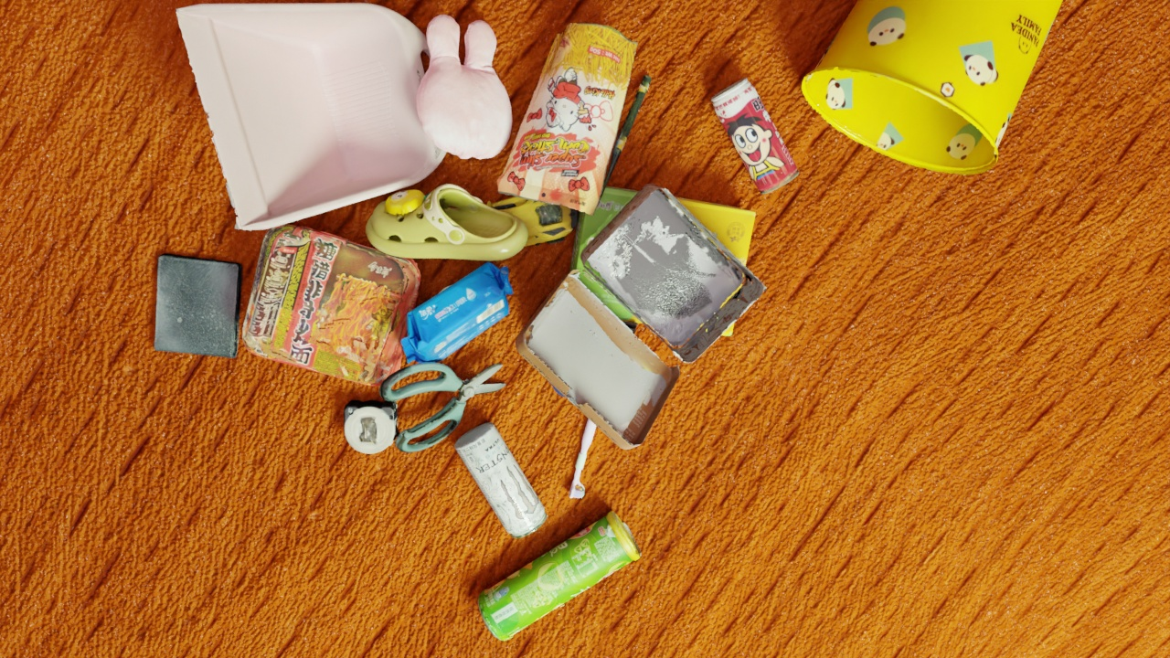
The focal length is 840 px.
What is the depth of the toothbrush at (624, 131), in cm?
98.9
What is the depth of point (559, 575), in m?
1.067
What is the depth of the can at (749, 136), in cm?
102.0
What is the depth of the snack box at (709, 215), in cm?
103.2
